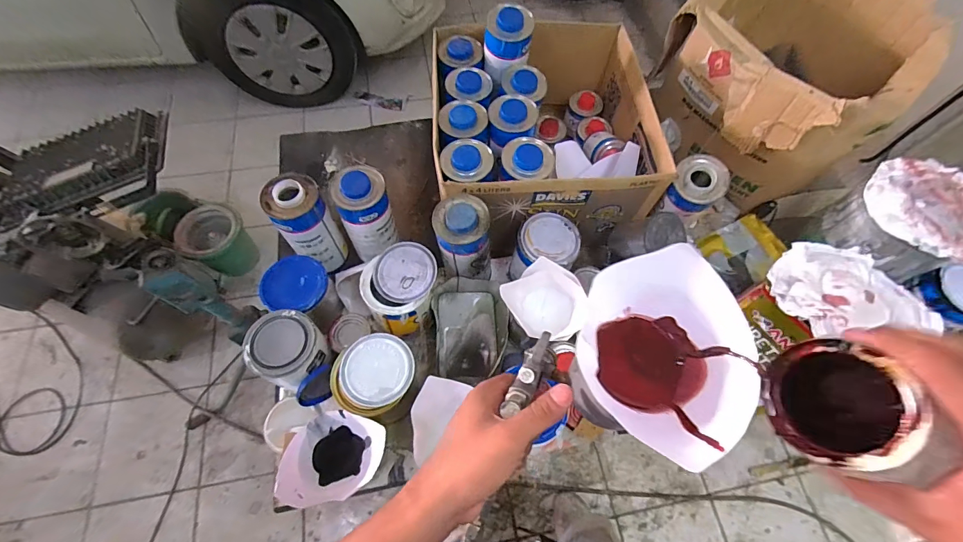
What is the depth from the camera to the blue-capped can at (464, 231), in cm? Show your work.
Edges: (460, 193), (461, 276)
True size parallel to the image plane ≈ 13.7 cm
Apparent size = √((461 − 460)² + (276 − 193)²) = 83 px
Focal length ≈ 400 px
Depth = focal length × true size / apparent size = 400 × 13.7 / 83 = 66.0 cm
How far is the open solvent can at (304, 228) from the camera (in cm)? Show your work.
Edges: (276, 176), (338, 269)
True size parallel to the image plane ≈ 18.6 cm
Apparent size = √((338 − 276)² + (269 − 176)²) = 112 px
Depth = focal length × true size / apparent size = 400 × 18.6 / 112 = 66.4 cm
